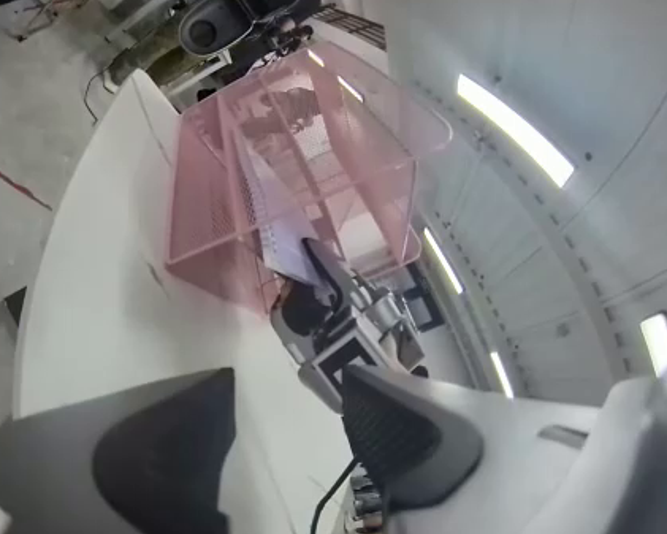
Work out how far the organizer seen at (x=251, y=170) is from the camera's viewpoint. (in mm) No need to be exact.

212

camera distance: pixel (x=203, y=270) less than pixel (x=434, y=159)? Return a boolean.

True

Find out if pixel (x=235, y=121) is farther than 600 millimeters from the camera
Return a boolean.

False

is the camera less than 100 millimeters away from pixel (x=260, y=205)
Return a boolean.

False

What margin of depth does pixel (x=344, y=34) have over pixel (x=211, y=205) (mm)? No need to be exact.

3635

What's the distance from my viewpoint to pixel (x=92, y=162) (mm)? No need to be exact.

122

Using depth, how far is pixel (x=211, y=205) from the organizer seen at (x=251, y=170) (mm)? No need to be exact.

53

